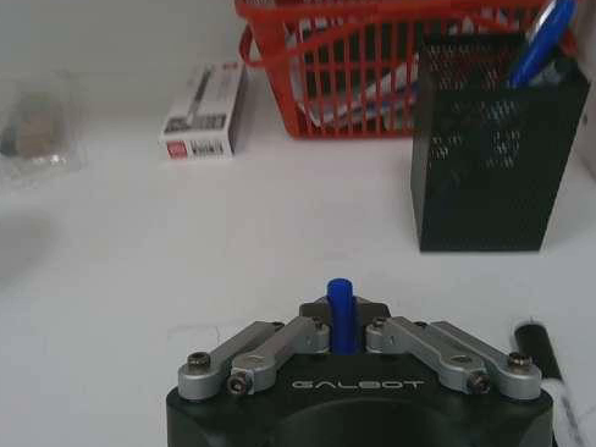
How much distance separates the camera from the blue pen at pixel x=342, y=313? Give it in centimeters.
20.0 centimeters
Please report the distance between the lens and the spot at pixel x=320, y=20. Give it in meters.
0.307 meters
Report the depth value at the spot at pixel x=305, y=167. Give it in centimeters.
37.0 centimeters
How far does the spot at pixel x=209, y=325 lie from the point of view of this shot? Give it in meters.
0.266 meters
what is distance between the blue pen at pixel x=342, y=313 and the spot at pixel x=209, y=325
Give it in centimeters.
9.6 centimeters
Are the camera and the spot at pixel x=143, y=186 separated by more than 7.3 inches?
Yes
